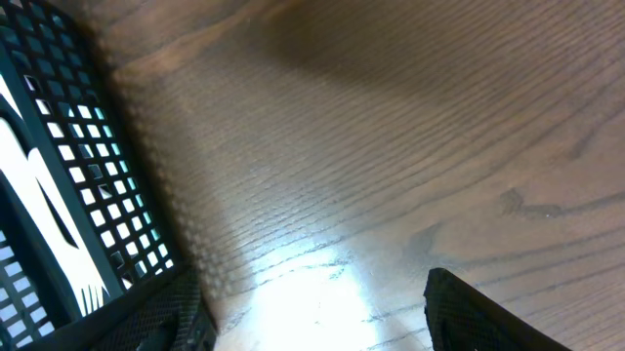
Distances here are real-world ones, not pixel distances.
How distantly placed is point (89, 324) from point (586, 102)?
28.5 cm

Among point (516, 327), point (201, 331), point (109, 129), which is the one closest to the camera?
point (516, 327)

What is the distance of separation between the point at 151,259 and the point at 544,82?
280 millimetres

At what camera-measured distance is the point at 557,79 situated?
210 millimetres

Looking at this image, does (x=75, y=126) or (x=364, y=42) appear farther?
(x=364, y=42)

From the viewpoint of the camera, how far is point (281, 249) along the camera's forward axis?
23.4 cm

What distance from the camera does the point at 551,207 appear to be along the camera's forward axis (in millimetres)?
222

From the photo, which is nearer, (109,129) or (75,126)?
(75,126)

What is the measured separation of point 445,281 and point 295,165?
0.154 metres

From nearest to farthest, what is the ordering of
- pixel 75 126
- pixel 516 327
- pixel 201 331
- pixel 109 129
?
pixel 516 327
pixel 75 126
pixel 109 129
pixel 201 331

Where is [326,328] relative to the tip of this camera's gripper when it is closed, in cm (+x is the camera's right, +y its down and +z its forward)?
(1.3, 8.3, 14.7)

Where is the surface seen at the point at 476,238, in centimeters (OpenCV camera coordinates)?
(12.0, 4.6, 22.7)

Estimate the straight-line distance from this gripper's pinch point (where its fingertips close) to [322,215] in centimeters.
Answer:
13.5

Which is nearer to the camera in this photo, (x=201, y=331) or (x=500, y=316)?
(x=500, y=316)

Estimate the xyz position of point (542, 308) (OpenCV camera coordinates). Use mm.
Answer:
(173, 100, 233)

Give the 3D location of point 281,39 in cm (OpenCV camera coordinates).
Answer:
(-1.9, -9.1, 21.3)

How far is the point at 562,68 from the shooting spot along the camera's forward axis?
8.23 inches

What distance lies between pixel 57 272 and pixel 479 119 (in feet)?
1.067

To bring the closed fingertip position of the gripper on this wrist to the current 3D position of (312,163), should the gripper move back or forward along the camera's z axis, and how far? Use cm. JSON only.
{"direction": "forward", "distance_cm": 13.0}

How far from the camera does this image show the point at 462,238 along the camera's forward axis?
0.747ft

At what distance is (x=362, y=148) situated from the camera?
0.222m

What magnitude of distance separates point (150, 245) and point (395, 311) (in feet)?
0.588

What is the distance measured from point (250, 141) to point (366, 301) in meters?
0.147

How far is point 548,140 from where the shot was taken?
216 millimetres

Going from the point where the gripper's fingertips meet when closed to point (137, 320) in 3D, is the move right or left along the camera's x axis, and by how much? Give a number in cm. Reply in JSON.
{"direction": "left", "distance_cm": 3.6}

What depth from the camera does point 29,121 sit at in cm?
14.0

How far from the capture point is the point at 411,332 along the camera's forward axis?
0.240m
